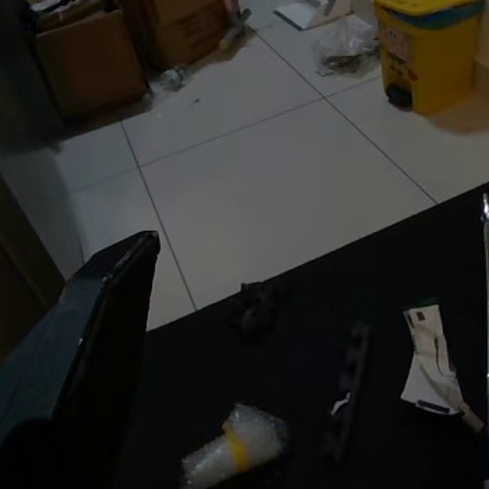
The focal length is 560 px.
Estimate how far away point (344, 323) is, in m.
0.950
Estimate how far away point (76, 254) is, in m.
1.093
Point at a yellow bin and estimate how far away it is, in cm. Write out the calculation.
Pixel: (428, 14)
Edge pixels: (382, 49), (475, 39)
Apparent size = √((475 − 382)² + (49 − 39)²) = 94 px
Real size ≈ 22.0 cm
Distance from the camera = focal length × real size ÷ apparent size = 560 × 22.0 ÷ 94 = 131.1 cm
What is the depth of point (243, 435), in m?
0.767
